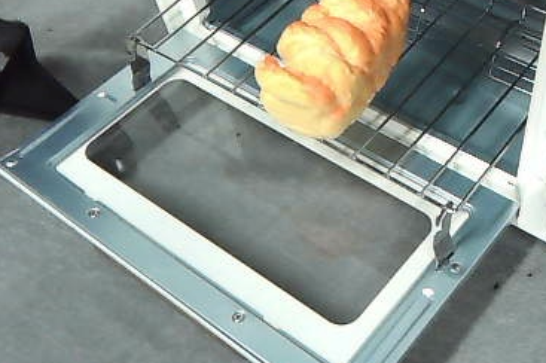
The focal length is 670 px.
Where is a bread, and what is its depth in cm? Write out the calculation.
Location: (339, 52)
Endpoints: (300, 19), (382, 85)
Size in pixels = √((382 − 300)² + (85 − 19)²) = 105 px
Actual size ≈ 5.7 cm
Depth = focal length × actual size ÷ size in pixels = 670 × 5.7 ÷ 105 = 36.4 cm
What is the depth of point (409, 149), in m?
0.415
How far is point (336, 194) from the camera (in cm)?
45.6
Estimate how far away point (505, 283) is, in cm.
41.0
